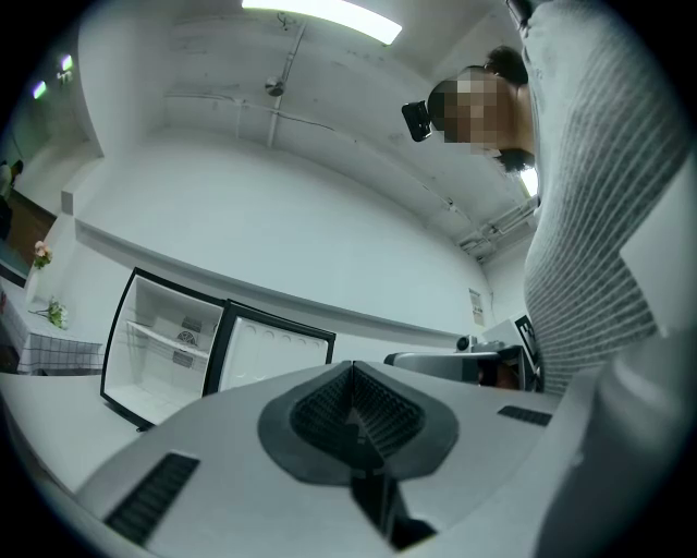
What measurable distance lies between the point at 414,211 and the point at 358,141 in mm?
1156

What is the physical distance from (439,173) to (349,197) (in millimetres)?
1190

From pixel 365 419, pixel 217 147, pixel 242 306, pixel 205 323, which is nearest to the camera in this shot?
pixel 365 419

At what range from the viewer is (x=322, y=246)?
1.276 m

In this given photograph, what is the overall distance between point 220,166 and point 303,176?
2.646 ft

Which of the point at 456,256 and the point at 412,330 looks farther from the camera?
the point at 456,256

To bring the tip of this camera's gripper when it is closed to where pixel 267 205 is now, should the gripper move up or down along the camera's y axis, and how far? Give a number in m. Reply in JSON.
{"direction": "up", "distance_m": 0.653}

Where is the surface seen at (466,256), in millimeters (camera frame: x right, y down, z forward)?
(2008, -390, 2459)

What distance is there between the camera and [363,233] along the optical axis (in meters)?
1.519

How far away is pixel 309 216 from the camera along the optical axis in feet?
4.340

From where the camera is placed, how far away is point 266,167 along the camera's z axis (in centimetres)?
131.4

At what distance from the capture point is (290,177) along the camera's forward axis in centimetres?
139.2

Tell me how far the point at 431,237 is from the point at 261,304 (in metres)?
2.163

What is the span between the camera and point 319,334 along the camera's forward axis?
1.992 ft

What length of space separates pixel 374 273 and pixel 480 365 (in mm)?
1316

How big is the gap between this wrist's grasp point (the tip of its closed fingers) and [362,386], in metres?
0.021

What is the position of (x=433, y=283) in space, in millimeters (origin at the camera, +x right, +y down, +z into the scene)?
(965, 51, 1754)

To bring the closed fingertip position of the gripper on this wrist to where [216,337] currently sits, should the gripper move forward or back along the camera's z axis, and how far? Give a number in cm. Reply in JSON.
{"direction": "forward", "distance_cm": 24.4}

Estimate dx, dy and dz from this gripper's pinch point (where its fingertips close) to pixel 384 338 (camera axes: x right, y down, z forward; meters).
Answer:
(0.290, 0.439, 1.203)

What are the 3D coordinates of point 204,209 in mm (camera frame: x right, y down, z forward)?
(-1089, -524, 946)

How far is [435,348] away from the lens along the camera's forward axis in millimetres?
1531

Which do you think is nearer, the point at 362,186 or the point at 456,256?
the point at 362,186

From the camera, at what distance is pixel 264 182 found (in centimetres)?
124.6

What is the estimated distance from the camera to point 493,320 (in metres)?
2.270

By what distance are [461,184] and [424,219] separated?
68.4 centimetres

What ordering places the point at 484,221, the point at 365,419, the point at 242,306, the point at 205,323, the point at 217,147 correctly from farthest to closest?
the point at 484,221 → the point at 217,147 → the point at 205,323 → the point at 242,306 → the point at 365,419

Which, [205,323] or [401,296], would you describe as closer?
[205,323]
